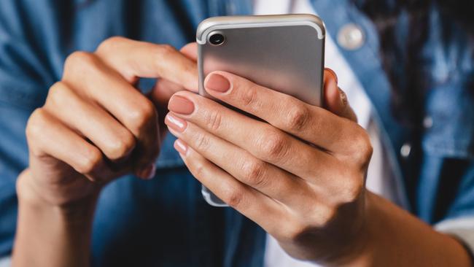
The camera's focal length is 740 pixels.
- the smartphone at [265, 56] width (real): 7 centimeters
